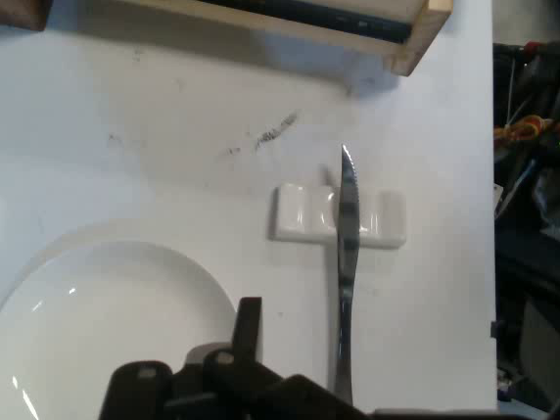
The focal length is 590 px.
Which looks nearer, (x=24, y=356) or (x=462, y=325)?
(x=24, y=356)

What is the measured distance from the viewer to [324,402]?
0.107 meters

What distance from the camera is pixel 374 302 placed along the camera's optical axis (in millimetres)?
471

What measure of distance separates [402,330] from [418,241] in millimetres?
74

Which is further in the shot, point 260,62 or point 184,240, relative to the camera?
point 260,62

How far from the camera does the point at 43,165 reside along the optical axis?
0.472m

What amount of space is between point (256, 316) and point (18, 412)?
330 mm

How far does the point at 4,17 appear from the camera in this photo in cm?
47.8

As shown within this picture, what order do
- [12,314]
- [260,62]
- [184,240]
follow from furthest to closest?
[260,62], [184,240], [12,314]

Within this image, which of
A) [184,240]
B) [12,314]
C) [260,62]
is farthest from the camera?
[260,62]

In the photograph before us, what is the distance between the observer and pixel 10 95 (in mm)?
482

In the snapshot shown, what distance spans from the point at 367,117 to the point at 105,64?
0.733 ft

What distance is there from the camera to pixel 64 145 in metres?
0.477

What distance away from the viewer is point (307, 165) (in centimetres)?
49.2

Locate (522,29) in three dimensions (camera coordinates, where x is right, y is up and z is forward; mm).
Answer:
(459, 342, 1137)

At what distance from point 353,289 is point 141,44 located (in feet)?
0.884

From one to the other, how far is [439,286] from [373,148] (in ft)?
0.414

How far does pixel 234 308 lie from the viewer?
0.433 meters

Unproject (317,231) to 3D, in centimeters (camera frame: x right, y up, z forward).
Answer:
(2.9, -1.7, 46.1)

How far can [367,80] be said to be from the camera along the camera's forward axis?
514 millimetres

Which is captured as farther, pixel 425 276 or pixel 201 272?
pixel 425 276

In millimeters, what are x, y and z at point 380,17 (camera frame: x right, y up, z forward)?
(72, 138, 428)

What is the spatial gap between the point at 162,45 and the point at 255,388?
0.433 m
